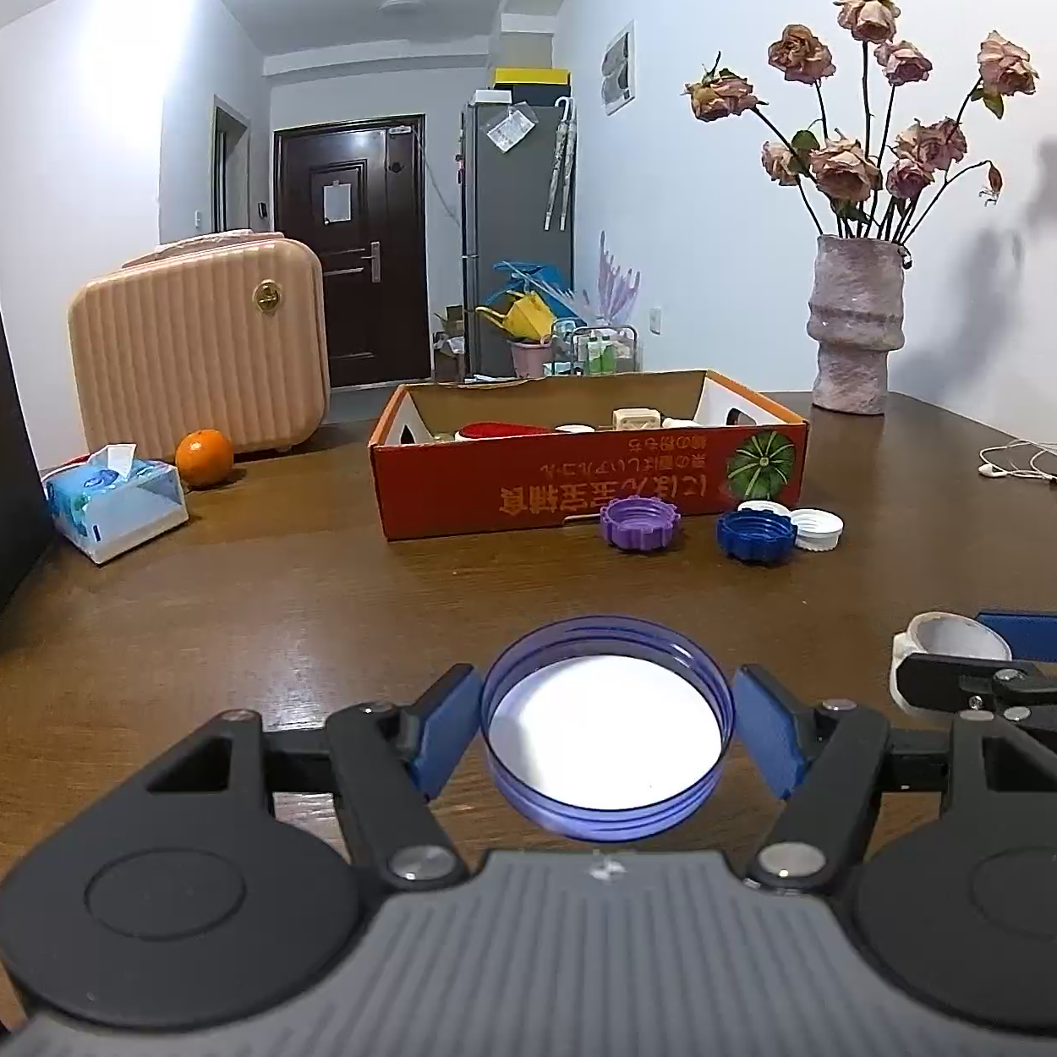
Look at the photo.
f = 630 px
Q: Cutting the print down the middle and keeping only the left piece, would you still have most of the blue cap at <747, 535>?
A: no
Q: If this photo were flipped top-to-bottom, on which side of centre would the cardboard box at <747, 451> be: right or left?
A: right
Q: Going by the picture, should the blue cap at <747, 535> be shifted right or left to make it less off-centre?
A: left
